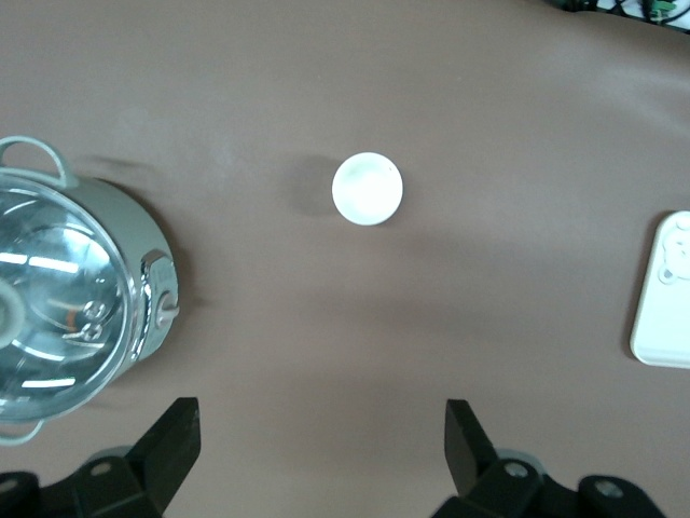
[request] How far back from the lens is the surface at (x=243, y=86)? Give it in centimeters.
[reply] Close to 51 cm.
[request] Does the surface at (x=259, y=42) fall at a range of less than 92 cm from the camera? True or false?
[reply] True.
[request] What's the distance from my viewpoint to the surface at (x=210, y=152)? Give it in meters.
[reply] Roughly 0.51 m.
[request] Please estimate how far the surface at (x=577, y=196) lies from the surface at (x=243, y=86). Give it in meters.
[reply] It's about 0.46 m.
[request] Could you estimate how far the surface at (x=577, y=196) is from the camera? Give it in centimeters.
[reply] Roughly 56 cm from the viewpoint.
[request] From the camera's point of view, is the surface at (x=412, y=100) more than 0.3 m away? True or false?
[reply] True.
